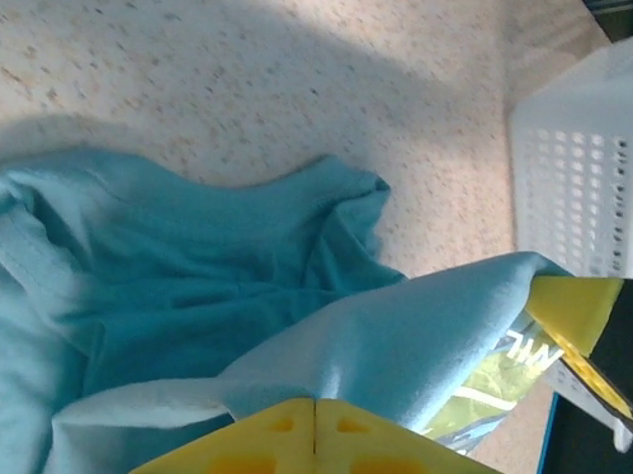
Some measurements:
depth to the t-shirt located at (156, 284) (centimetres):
19.3
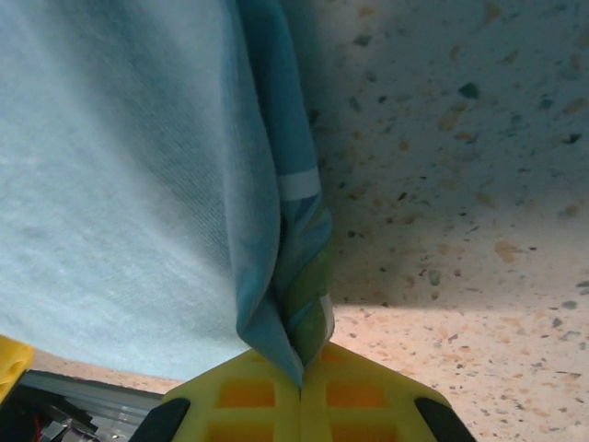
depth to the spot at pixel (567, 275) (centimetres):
6.9
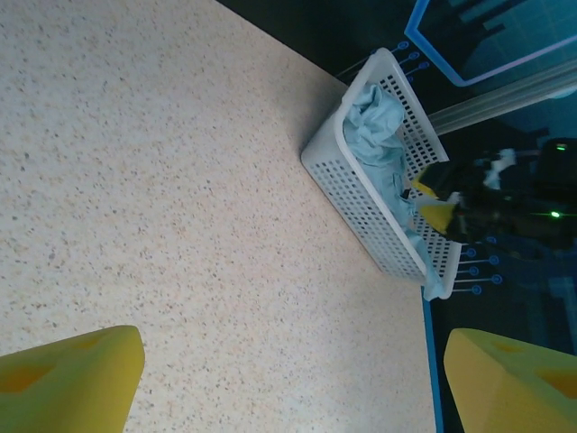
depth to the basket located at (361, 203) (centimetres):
48.1
